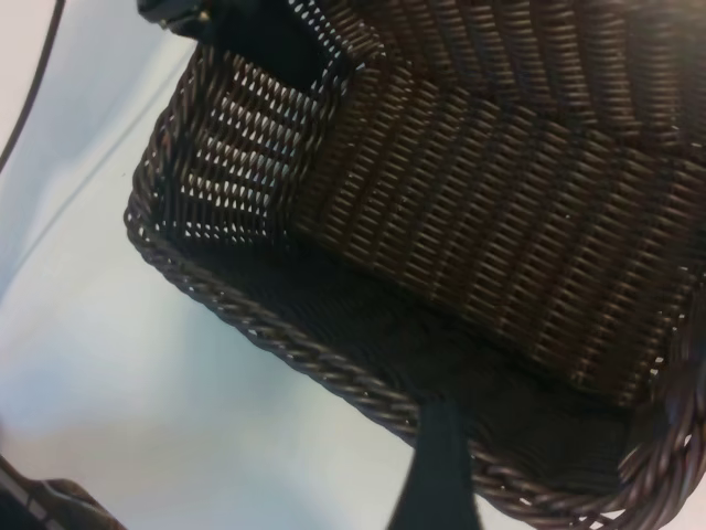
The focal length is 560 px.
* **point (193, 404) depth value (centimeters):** 40.0
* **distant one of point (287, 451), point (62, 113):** point (62, 113)
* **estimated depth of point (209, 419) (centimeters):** 39.1
